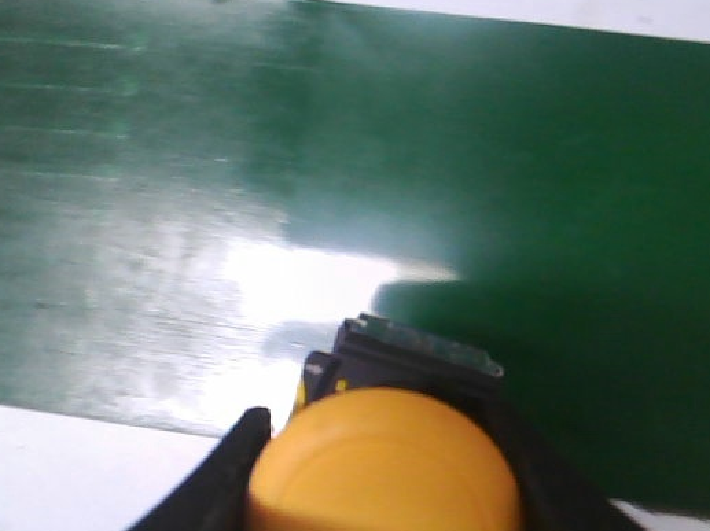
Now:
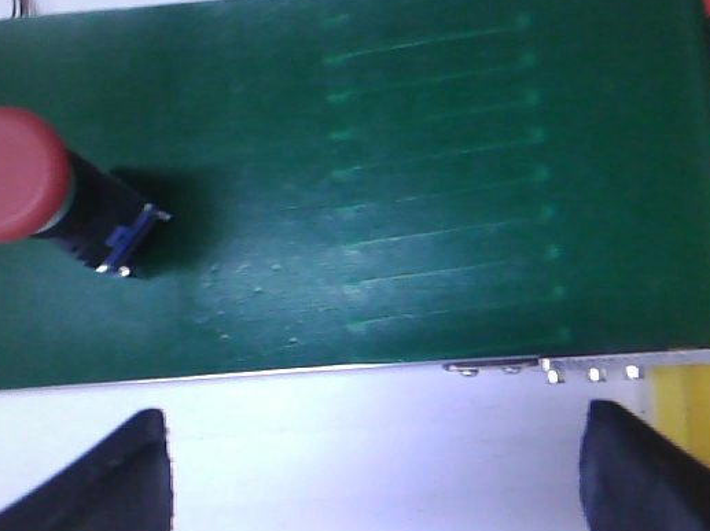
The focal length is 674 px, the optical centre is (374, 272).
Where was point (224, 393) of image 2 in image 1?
hidden
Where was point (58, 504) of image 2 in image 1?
on the gripper
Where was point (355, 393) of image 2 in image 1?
hidden
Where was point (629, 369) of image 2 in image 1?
out of view
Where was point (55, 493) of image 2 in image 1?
on the gripper
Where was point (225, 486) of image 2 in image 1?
out of view
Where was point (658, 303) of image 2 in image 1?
out of view
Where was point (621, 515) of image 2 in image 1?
on the gripper
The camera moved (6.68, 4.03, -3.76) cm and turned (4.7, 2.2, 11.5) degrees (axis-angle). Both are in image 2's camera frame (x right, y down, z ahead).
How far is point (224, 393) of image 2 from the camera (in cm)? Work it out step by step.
Same point in image 1: hidden, so can't triangulate
Depth by eye ≈ 32.1 cm
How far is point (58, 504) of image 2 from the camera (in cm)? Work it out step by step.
Same point in image 1: it moves with the camera, so can't triangulate
Depth by eye ≈ 8.3 cm
